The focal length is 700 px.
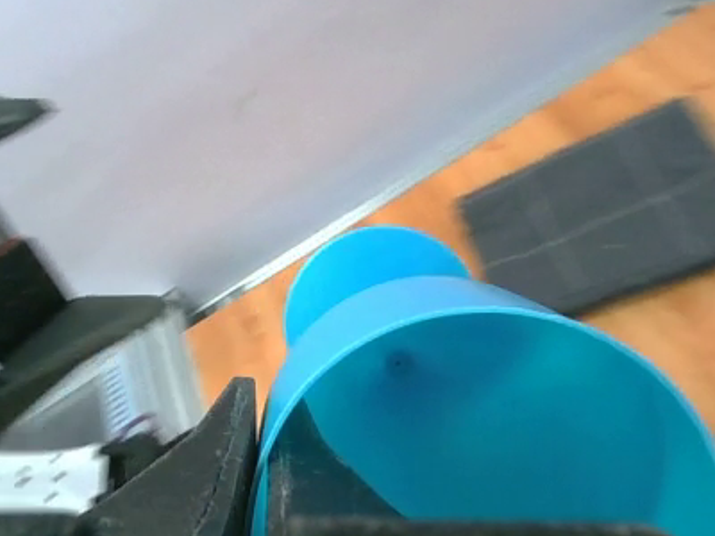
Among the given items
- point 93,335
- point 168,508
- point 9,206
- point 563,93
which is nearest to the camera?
point 168,508

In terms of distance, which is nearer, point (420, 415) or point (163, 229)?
point (420, 415)

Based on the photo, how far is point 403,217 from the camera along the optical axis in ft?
2.641

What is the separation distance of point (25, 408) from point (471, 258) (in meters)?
0.527

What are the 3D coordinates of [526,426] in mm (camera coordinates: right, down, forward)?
(37, 35, 155)

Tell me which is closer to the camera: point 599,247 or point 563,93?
point 599,247

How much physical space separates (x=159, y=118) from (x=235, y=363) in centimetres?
28.2

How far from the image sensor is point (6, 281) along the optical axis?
0.985 ft

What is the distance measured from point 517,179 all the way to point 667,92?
185 mm

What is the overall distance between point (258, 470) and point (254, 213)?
757mm

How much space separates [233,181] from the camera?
80.6 cm

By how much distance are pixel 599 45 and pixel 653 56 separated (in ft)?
0.232

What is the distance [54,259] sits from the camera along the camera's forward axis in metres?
0.788

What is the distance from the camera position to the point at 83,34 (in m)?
0.627

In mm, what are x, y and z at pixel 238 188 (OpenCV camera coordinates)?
(-140, -93, 814)

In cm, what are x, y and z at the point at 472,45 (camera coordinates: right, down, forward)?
(12.6, -24.6, 80.1)

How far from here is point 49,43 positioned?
0.620 meters

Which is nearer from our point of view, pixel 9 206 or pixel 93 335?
pixel 93 335

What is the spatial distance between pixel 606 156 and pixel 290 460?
658 millimetres

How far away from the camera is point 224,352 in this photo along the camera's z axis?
803 millimetres

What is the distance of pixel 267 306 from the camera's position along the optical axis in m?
0.816

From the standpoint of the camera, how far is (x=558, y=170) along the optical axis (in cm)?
70.6

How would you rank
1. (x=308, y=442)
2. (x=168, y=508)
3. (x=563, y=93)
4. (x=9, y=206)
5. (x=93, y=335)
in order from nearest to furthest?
(x=168, y=508), (x=308, y=442), (x=93, y=335), (x=9, y=206), (x=563, y=93)
